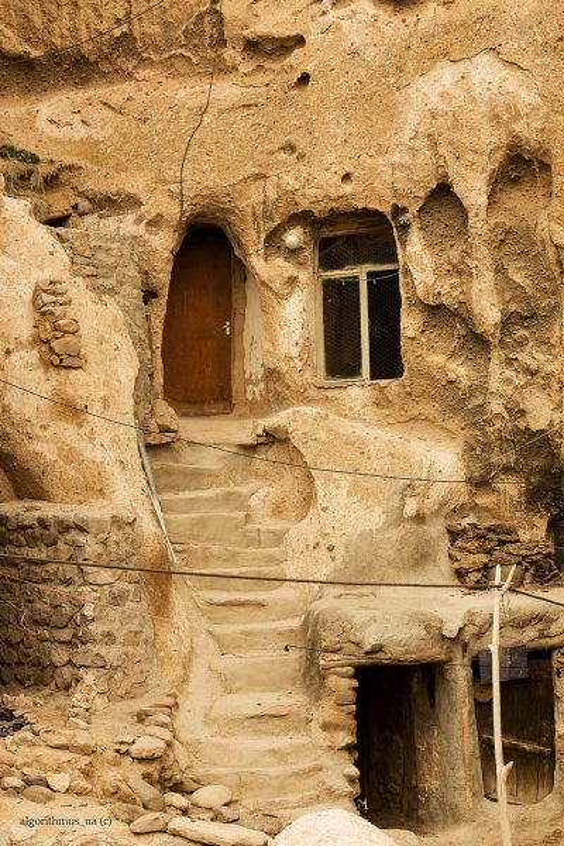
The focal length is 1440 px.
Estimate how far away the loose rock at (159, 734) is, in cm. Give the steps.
Endpoints: (146, 727), (173, 741)
Real size ≈ 26.3 cm
Apparent size = √((173 - 146)² + (741 - 727)²) = 30 px
Depth = focal length · real size / apparent size = 1440 · 26.3 / 30 = 1262.4 cm
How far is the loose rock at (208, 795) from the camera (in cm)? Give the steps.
Endpoints: (190, 798), (232, 798)
Real size ≈ 36.4 cm
Apparent size = 232 - 190 = 42 px
Depth = focal length · real size / apparent size = 1440 · 36.4 / 42 = 1248.0 cm
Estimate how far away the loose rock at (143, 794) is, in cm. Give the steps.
Endpoints: (133, 774), (160, 811)
Real size ≈ 37.9 cm
Apparent size = √((160 - 133)² + (811 - 774)²) = 46 px
Depth = focal length · real size / apparent size = 1440 · 37.9 / 46 = 1186.4 cm
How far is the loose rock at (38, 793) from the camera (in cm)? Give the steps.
Endpoints: (22, 790), (54, 798)
Real size ≈ 25.2 cm
Apparent size = √((54 - 22)² + (798 - 790)²) = 33 px
Depth = focal length · real size / apparent size = 1440 · 25.2 / 33 = 1099.6 cm
